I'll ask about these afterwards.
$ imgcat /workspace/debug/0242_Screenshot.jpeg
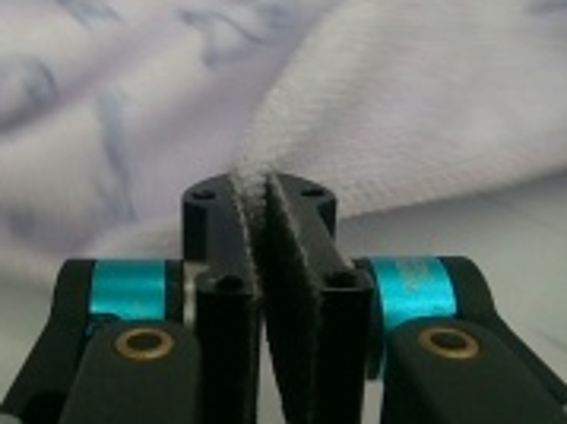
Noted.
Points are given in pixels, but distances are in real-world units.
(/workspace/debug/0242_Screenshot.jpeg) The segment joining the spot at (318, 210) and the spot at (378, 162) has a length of 3.4 cm.
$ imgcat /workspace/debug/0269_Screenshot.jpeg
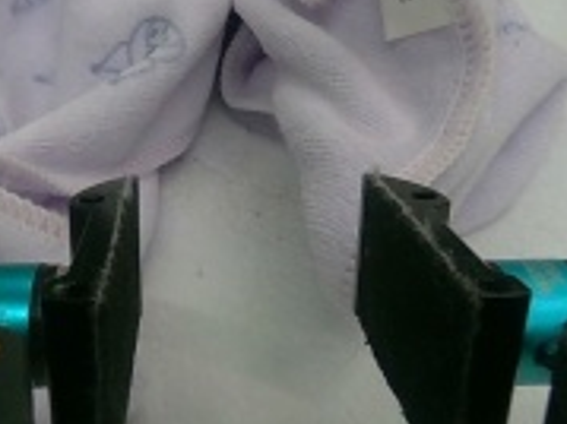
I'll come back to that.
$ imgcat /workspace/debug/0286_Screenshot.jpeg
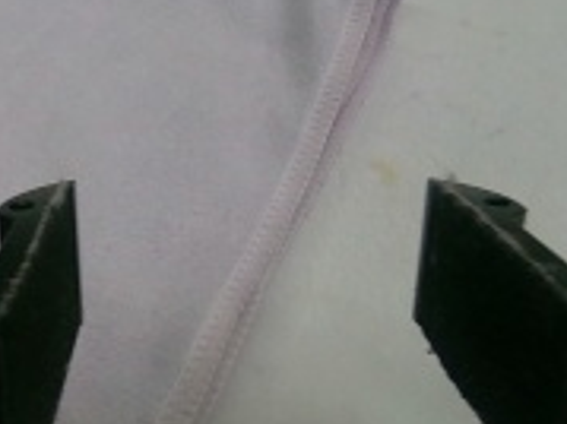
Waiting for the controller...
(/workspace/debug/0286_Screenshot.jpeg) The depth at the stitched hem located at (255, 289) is 17.3 cm.
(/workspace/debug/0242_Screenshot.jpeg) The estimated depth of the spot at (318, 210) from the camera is 9.5 cm.
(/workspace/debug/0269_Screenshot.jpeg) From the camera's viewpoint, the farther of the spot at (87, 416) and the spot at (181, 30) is the spot at (181, 30).
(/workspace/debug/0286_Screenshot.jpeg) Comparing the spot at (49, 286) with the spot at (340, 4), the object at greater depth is the spot at (340, 4).
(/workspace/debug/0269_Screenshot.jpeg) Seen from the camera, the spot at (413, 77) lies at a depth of 15.3 cm.
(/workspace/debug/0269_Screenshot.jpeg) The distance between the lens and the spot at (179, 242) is 18.8 cm.
